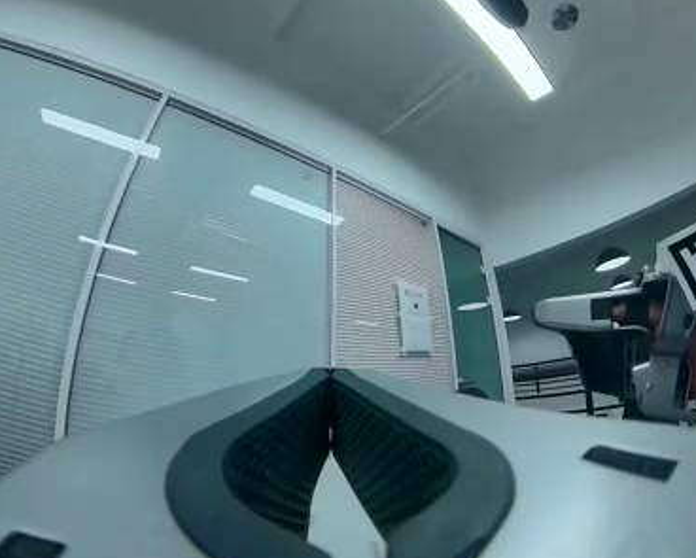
[request] what depth is pixel [371, 154] at
(in feet)
[reply] 7.0
[request] what depth is pixel [384, 101] at
(in feet)
[reply] 8.2
[request] what depth is pixel [400, 140] at
(in feet)
[reply] 8.2
[request] what depth is pixel [538, 341] at
(in feet)
[reply] 13.1
[request] what depth is pixel [384, 152] at
(in feet)
[reply] 7.4
[request] what depth is pixel [511, 222] at
(in feet)
[reply] 9.6
[request] Between pixel [384, 152] and pixel [371, 154], how far is it? (in feet)
[reply] 0.7
[request] Pixel [435, 209]: more than 20 ft from the lens or not? Answer yes or no.
[reply] No
